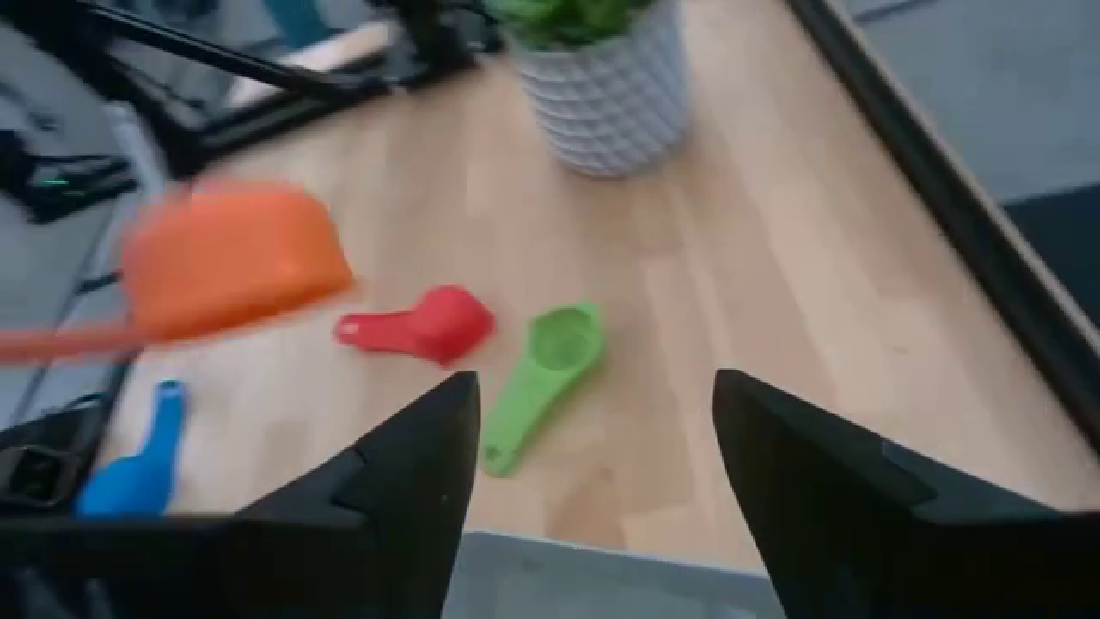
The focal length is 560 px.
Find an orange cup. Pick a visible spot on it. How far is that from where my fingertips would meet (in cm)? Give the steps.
Where the fingertips would meet: at (606, 405), depth ~ 10.9 cm
Orange cup: at (232, 258), depth ~ 18.2 cm
Ahead = object depth - fingertip depth = 18.2 - 10.9 = 7.3 cm
Right of the fingertips ~ -11.5 cm
Down from the fingertips ~ -3.5 cm
Total distance = sqrt(ahead**2 + right**2 + down**2) = sqrt(7.3**2 + (-11.5)**2 + (-3.5)**2) = 14.1 cm
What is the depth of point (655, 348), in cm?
38.5
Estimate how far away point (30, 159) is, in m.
0.738
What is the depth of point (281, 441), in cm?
44.6
